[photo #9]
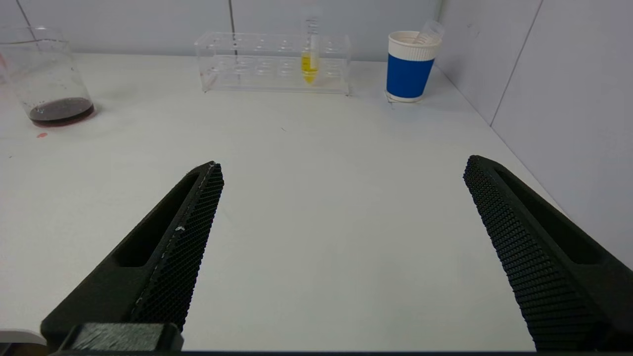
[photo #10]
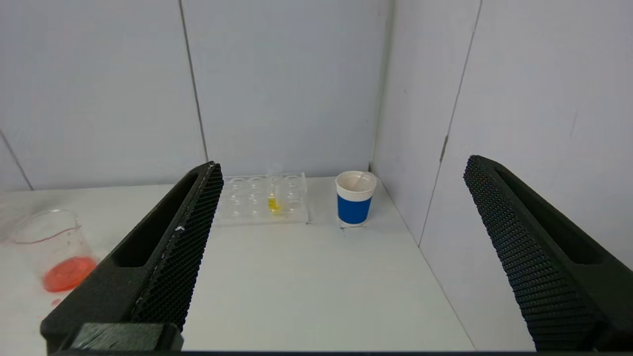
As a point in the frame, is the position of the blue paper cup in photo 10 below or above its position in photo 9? below
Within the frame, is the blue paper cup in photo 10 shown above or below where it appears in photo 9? below
